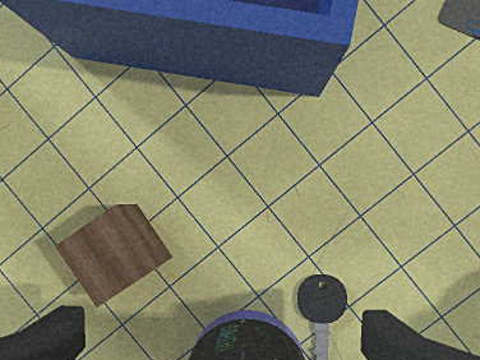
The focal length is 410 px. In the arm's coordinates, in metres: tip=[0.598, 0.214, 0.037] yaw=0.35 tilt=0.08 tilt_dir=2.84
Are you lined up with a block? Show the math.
Block: at (114, 252)
Spot straight below the gripper: (232, 296)
Error right in the picture ≈ -0.047 m
Error up in the picture ≈ 0.025 m
Picture right, in the arm's axes = (cos(yaw), sin(yaw)) = (cos(0.35), sin(0.35)) = (0.939, 0.343)
Picture up, in the arm's axes = (-sin(yaw), cos(yaw)) = (-0.343, 0.939)
Move = error right × picture right + error up × picture up = -0.047 × (0.939, 0.343) + 0.025 × (-0.343, 0.939) = (-0.053, 0.007) m
Goal = tip + move = (0.598, 0.214) + (-0.053, 0.007) = (0.545, 0.221) m
Length of the move = √((-0.053)² + 0.007²) = 0.053 m
Lined up (within 0.02 m)? 0.053 ≥ 0.02, so no
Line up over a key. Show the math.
Key: at (322, 310)
Spot straight below the gripper: (232, 296)
Error right in the picture ≈ 0.044 m
Error up in the picture ≈ -0.005 m
Picture right, in the arm's axes = (cos(yaw), sin(yaw)) = (cos(0.35), sin(0.35)) = (0.939, 0.343)
Picture up, in the arm's axes = (-sin(yaw), cos(yaw)) = (-0.343, 0.939)
Move = error right × picture right + error up × picture up = 0.044 × (0.939, 0.343) + (-0.005) × (-0.343, 0.939) = (0.043, 0.010) m
Goal = tip + move = (0.598, 0.214) + (0.043, 0.010) = (0.641, 0.224) m
Length of the move = √(0.043² + 0.010²) = 0.044 m
Lined up to begin with (within 0.02 m)? 0.044 ≥ 0.02, so no
